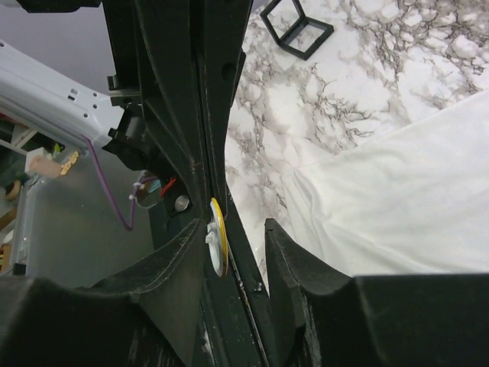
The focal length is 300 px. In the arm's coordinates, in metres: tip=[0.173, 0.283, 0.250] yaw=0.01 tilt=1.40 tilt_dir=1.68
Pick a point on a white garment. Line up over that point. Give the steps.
White garment: pixel (398, 204)
Going straight down, the gripper lands at: (344, 292)
Gap right in the picture ~ 0.076 m
Gap up in the picture ~ 0.088 m
Picture right, in the arm's axes = (cos(yaw), sin(yaw)) = (cos(0.01), sin(0.01)) = (1.000, 0.010)
Picture up, in the arm's axes = (-sin(yaw), cos(yaw)) = (-0.010, 1.000)
Move = gap right * picture right + gap up * picture up = 0.076 * (1.000, 0.010) + 0.088 * (-0.010, 1.000) = (0.075, 0.089) m
Target = tip + move = (0.173, 0.283) + (0.075, 0.089) = (0.248, 0.372) m
Distance to move = sqrt(0.075**2 + 0.089**2) = 0.116 m
Lined up already (within 0.02 m)? 0.116 >= 0.02, so no
